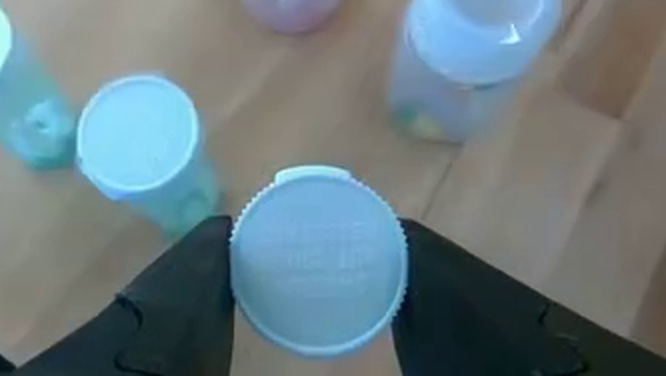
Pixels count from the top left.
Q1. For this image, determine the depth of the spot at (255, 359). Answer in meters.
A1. ~0.183 meters.

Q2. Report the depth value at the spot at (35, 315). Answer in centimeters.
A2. ~18.2 centimeters.

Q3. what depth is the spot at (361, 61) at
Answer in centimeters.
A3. ~20.6 centimeters.

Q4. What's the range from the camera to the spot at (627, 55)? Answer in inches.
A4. ~14.7 inches.

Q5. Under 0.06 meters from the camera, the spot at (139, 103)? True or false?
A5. False.

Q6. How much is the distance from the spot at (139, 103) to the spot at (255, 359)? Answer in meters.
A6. ~0.083 meters.

